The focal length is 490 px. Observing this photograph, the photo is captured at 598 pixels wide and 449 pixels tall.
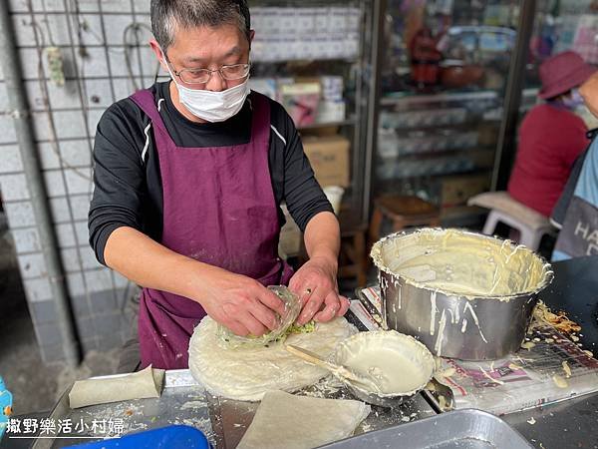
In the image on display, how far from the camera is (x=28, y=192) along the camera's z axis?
2.80 meters

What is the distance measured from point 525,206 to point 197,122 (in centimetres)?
273

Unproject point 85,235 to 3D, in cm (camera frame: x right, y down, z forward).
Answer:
(-129, 7, 298)

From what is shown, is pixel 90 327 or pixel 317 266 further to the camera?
pixel 90 327

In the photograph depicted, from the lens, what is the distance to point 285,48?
3.35 meters

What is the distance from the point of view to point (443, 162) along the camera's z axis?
15.0 feet

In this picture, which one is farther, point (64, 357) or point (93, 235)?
point (64, 357)

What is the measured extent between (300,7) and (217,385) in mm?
2787

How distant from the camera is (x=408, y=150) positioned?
4.32m

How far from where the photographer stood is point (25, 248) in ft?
9.58

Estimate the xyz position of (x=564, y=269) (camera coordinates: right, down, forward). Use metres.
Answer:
(1.01, 0.17, 1.86)

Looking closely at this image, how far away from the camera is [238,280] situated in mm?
1234

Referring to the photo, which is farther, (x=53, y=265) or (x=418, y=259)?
(x=53, y=265)

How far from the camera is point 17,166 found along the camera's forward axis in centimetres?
275

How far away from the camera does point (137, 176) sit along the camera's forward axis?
1527 millimetres

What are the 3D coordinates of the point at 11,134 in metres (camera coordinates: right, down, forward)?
(-1.57, -0.49, 2.68)

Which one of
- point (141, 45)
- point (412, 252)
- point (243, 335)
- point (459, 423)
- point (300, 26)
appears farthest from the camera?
point (300, 26)

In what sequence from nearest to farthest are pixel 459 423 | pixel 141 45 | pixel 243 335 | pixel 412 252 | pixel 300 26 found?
pixel 459 423 < pixel 243 335 < pixel 412 252 < pixel 141 45 < pixel 300 26

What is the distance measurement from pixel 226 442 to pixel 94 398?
1.23 ft

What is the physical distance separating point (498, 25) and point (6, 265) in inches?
187

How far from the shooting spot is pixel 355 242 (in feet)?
12.5

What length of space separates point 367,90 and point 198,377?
2.84m

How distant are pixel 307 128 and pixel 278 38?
0.69 meters
